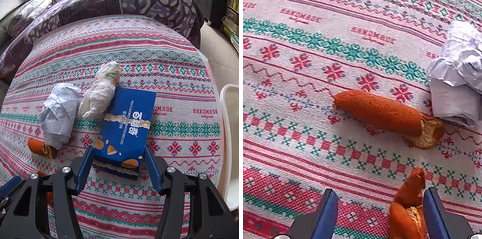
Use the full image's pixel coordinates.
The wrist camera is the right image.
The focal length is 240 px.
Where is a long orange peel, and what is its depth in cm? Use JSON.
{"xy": [385, 115], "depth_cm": 16.2}
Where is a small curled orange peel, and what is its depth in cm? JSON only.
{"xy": [408, 221], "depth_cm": 13.9}
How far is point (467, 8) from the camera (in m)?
0.239
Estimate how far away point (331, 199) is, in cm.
11.4
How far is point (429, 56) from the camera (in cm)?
20.6
